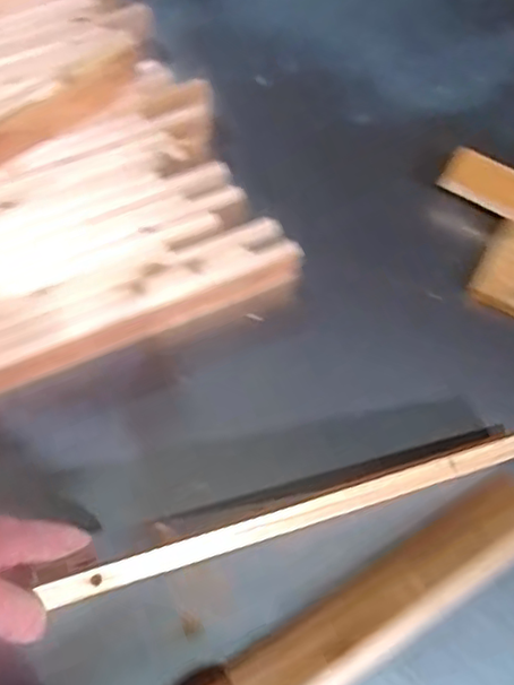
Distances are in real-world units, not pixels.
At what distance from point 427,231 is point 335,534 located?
1.096 ft

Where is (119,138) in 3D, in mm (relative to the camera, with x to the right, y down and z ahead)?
(-155, -231, 698)

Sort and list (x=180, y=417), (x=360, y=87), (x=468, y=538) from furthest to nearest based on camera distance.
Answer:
(x=360, y=87)
(x=180, y=417)
(x=468, y=538)

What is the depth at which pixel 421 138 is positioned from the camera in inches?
31.00

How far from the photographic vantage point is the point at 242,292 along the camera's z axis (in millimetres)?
666

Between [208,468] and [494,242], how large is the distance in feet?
1.253

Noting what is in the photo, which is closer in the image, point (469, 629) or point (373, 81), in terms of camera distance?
point (469, 629)

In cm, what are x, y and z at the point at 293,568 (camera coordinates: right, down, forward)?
(2.7, 18.3, 58.7)

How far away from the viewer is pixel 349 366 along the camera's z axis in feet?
2.168

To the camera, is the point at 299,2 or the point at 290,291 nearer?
the point at 290,291

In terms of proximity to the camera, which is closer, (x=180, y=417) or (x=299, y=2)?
(x=180, y=417)

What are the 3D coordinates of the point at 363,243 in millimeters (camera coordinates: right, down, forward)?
(113, -109, 714)

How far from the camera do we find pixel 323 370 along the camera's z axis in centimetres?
66.0

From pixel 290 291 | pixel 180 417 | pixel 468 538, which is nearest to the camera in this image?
pixel 468 538

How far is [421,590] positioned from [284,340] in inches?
9.65

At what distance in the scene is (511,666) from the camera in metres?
0.574

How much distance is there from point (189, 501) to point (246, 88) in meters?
0.514

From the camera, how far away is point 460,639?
582 mm

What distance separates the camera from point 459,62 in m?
0.831

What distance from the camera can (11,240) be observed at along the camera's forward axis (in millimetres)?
630

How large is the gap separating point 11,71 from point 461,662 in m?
0.763

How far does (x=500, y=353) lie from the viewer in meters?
0.671

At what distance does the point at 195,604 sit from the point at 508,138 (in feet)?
2.019
